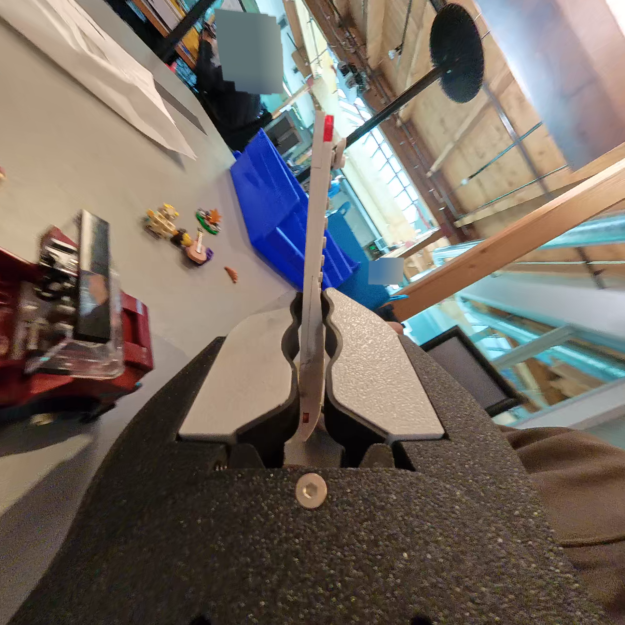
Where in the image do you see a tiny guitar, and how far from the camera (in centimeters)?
(195, 252), 23.0 centimeters

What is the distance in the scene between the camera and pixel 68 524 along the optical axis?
0.090 metres

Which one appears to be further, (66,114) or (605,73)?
(605,73)

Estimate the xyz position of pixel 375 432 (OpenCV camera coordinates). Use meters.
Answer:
(0.015, 0.029, 0.064)

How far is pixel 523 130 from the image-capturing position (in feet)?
10.381

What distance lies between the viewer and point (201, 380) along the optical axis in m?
0.077

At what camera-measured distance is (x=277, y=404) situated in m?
0.070

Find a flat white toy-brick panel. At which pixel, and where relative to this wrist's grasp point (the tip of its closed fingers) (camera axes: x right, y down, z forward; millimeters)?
(316,243), offset (2, -18, -39)

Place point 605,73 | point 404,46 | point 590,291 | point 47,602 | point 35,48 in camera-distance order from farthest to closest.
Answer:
1. point 404,46
2. point 590,291
3. point 605,73
4. point 35,48
5. point 47,602

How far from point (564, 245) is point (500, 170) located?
220.5cm

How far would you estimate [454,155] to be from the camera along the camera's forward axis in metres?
4.756

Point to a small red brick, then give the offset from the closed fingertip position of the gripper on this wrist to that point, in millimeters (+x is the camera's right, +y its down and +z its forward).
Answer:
(328, 123), offset (6, -54, -56)

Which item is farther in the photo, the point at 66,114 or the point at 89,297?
the point at 66,114

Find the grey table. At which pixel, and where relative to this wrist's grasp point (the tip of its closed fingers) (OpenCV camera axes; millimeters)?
(84, 162), offset (-165, -99, 46)

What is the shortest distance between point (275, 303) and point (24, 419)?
9.9cm

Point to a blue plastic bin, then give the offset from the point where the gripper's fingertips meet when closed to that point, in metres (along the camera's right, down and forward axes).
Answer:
(270,210), offset (-0.064, -0.150, 0.265)

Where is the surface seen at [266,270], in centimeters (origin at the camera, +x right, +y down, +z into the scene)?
(-7.3, -6.5, 41.1)

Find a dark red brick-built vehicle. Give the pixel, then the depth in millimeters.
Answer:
(67, 338), 67 millimeters

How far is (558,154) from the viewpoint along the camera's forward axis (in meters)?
2.930

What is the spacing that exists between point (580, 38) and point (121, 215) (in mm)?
2652

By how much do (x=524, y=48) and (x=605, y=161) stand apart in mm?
1387

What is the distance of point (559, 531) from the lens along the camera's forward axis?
233 mm

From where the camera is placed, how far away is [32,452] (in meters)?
0.091
